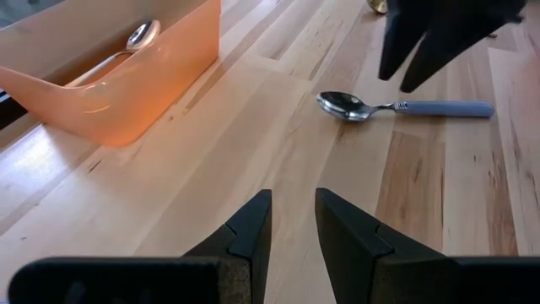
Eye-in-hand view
Fingertips to the orange tray at (107,110), what's the distance, in mm? Digits only.
164
